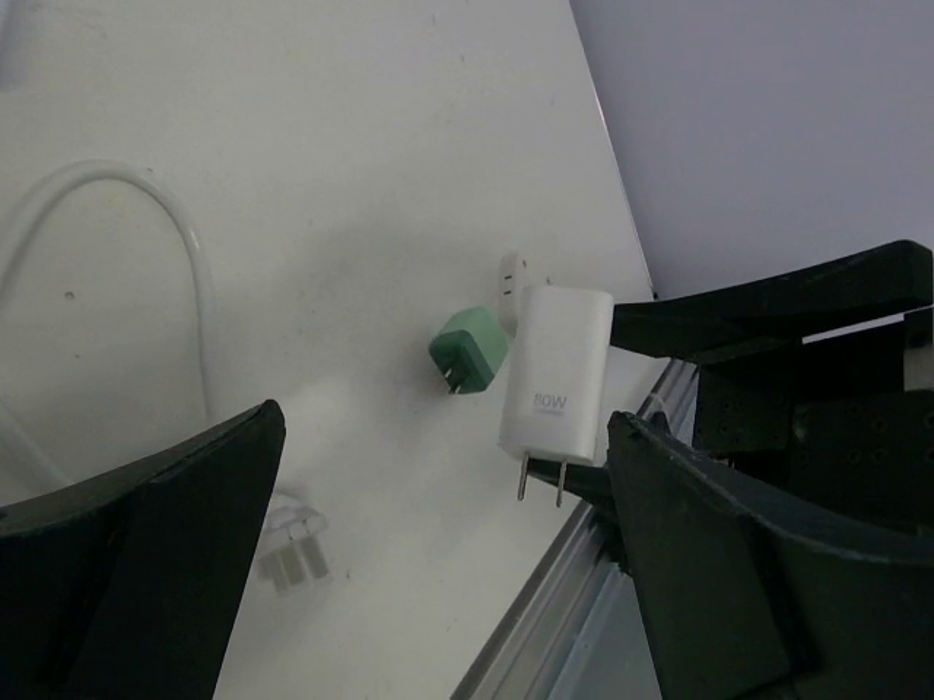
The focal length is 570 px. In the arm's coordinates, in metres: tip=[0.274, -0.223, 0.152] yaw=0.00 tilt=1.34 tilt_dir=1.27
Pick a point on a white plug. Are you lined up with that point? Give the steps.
White plug: pixel (562, 339)
Where the gripper would land if it went straight down: (186, 459)
Offset right in the image ≈ 0.046 m
Offset up in the image ≈ 0.033 m
Image right, in the arm's axes = (cos(yaw), sin(yaw)) = (cos(0.00), sin(0.00)) = (1.000, 0.000)
Image up, in the arm's axes = (-sin(yaw), cos(yaw)) = (0.000, 1.000)
Move = offset right × image right + offset up × image up = 0.046 × (1.000, 0.000) + 0.033 × (0.000, 1.000) = (0.046, 0.033) m
Target = tip + move = (0.274, -0.223) + (0.046, 0.033) = (0.320, -0.190) m
Distance to move = √(0.046² + 0.033²) = 0.057 m
Lined up (within 0.02 m)? 0.057 ≥ 0.02, so no
